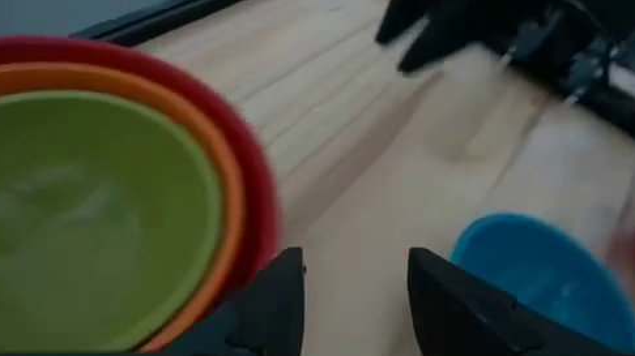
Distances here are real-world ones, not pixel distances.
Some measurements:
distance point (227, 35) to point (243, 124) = 10.5 inches
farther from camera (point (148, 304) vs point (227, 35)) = point (227, 35)
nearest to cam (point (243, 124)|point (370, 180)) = point (243, 124)
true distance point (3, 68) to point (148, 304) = 7.1 inches
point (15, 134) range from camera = 11.1 inches
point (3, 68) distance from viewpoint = 11.0 inches
